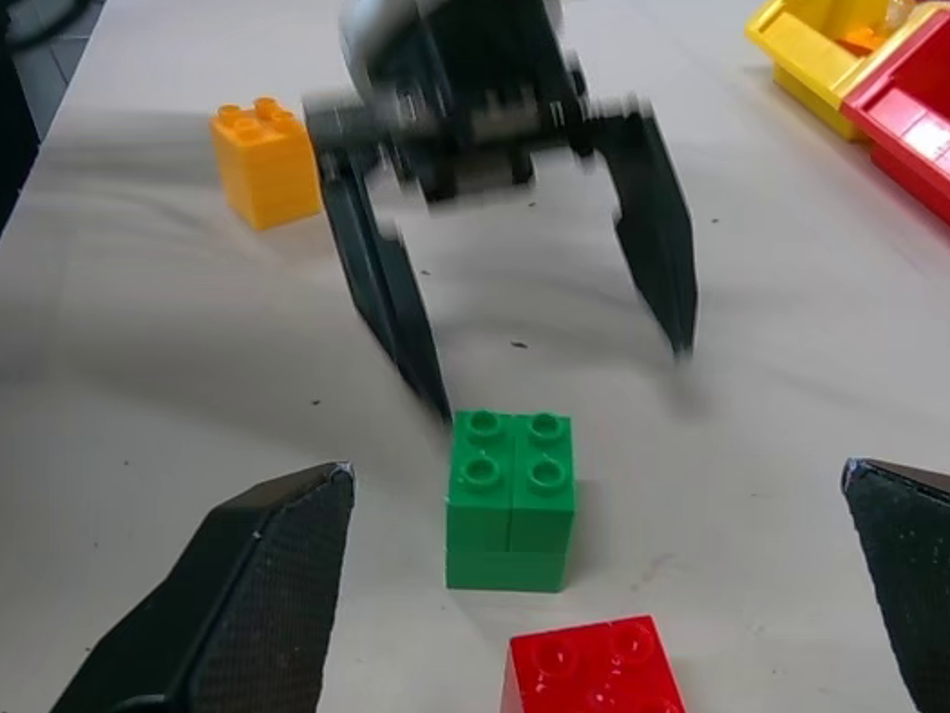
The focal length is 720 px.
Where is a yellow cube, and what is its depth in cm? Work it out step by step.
Location: (265, 158)
Opposite edges: (253, 106), (279, 223)
Size in the image = √((279 - 253)² + (223 - 106)²) = 120 px
Physical size ≈ 4.7 cm
Distance from the camera = focal length · physical size / size in the image = 720 · 4.7 / 120 = 28.2 cm
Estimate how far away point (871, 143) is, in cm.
40.8
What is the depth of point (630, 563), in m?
0.198
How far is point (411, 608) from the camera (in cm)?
18.3
